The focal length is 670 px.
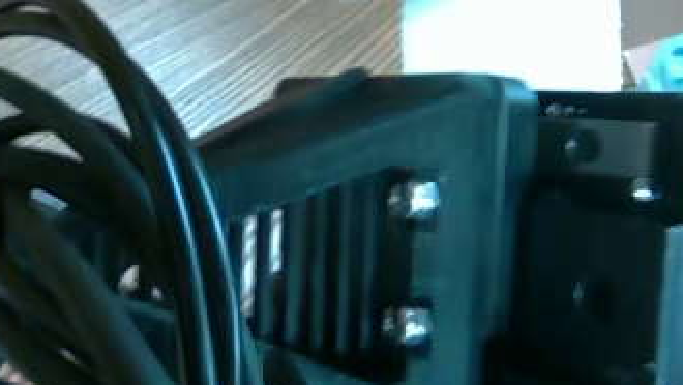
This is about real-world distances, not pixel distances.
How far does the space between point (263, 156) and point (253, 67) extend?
0.321m

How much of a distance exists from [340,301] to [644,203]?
52mm

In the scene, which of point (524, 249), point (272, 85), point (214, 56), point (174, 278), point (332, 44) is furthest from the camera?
point (332, 44)

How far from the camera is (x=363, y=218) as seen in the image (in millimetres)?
118

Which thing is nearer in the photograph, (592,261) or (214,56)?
(592,261)

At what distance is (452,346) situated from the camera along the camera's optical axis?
0.389ft

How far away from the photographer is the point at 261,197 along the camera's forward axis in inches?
4.03

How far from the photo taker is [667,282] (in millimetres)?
113

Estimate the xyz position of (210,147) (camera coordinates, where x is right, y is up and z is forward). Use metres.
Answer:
(-0.022, 0.007, 0.111)

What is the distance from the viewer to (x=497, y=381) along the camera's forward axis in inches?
4.70

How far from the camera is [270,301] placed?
124 millimetres

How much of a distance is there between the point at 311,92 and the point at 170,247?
56 mm

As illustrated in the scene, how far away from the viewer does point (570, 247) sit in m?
0.122

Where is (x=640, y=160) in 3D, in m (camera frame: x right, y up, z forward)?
(0.047, 0.005, 0.115)

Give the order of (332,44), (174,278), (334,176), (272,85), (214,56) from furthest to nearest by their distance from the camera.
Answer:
(332,44)
(272,85)
(214,56)
(334,176)
(174,278)

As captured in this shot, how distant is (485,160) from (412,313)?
0.028 meters

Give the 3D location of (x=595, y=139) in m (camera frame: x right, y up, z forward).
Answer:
(0.042, 0.009, 0.119)

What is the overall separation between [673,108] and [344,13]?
39.4 cm

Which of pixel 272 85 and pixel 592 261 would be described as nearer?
pixel 592 261

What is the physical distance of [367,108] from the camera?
0.114 meters

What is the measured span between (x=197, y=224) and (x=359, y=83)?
5.4cm

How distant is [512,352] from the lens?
0.123 meters

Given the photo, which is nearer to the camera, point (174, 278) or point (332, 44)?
point (174, 278)
